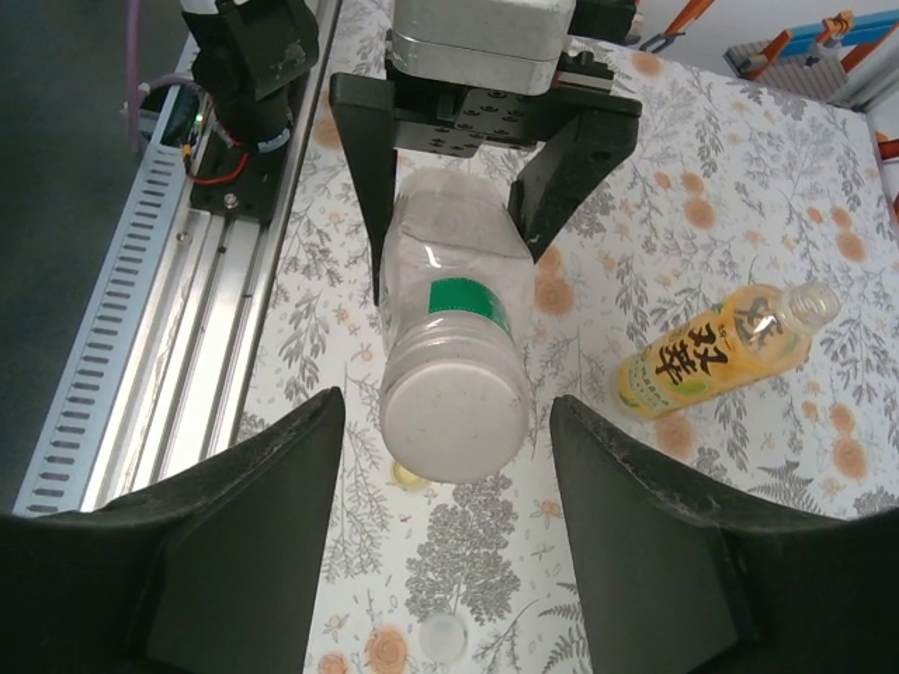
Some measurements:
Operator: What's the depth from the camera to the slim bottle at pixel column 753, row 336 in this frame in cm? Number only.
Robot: 35.2
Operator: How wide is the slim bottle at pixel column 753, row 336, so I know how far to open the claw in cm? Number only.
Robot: 5.8
